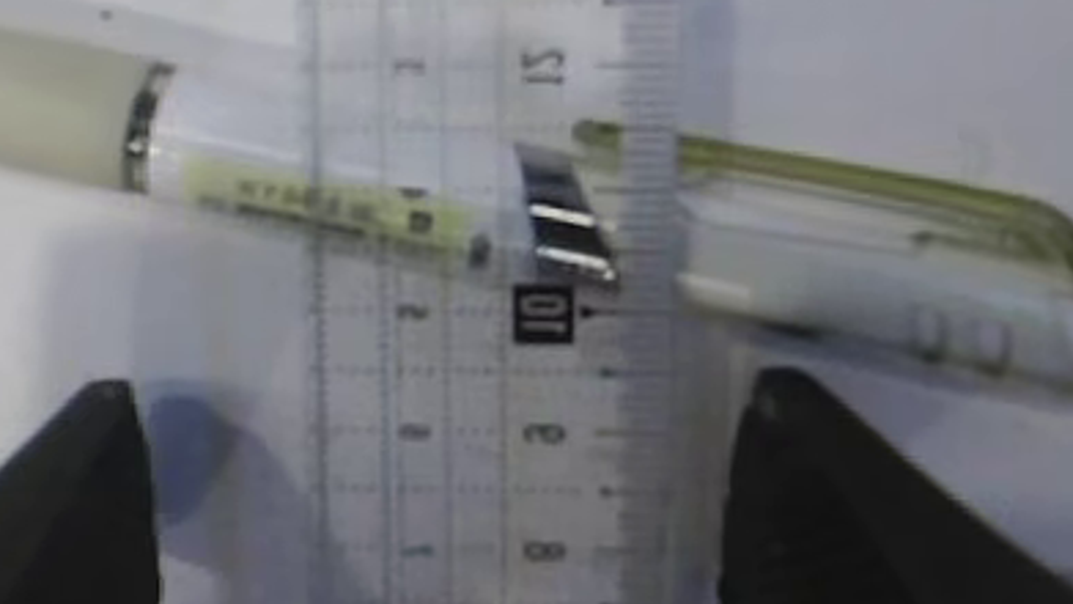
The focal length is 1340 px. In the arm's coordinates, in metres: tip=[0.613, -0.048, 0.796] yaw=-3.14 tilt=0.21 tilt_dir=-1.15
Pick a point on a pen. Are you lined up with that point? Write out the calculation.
Pen: at (909, 267)
Where the gripper would land: (433, 414)
Gap right in the picture ≈ 0.039 m
Gap up in the picture ≈ 0.016 m
Picture right, in the arm's axes = (cos(yaw), sin(yaw)) = (cos(-3.14), sin(-3.14)) = (-1.000, -0.002)
Picture up, in the arm's axes = (-sin(yaw), cos(yaw)) = (0.002, -1.000)
Move = gap right × picture right + gap up × picture up = 0.039 × (-1.000, -0.002) + 0.016 × (0.002, -1.000) = (-0.039, -0.016) m
Target = tip + move = (0.613, -0.048) + (-0.039, -0.016) = (0.574, -0.064) m
Distance to move = √((-0.039)² + (-0.016)²) = 0.042 m
Lined up (within 0.02 m)? 0.042 ≥ 0.02, so no
